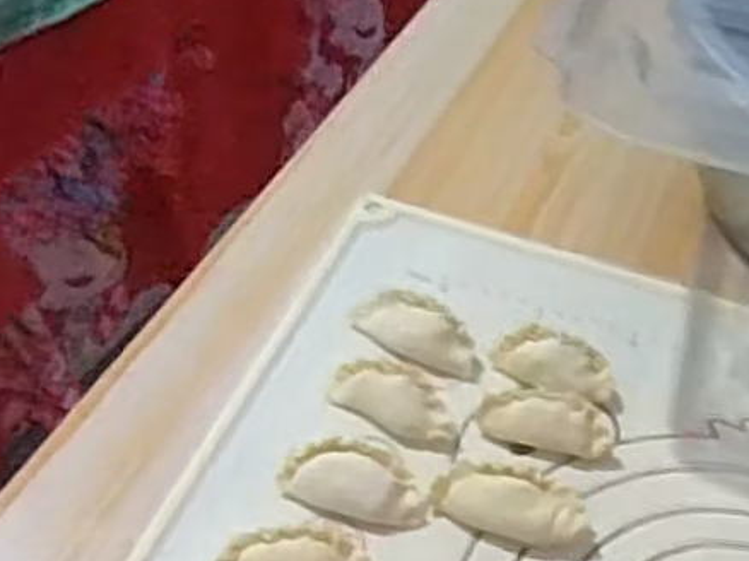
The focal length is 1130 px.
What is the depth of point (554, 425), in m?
0.476
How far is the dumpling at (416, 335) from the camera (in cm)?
52.3
